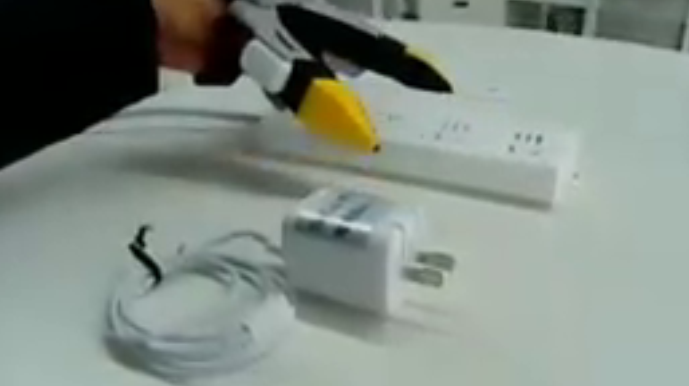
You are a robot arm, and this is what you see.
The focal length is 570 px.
Longest side of the white charger located at (352, 247) — how long? About 0.066m
What gripper opening do I need for the white charger located at (352, 247)? About 0.044m
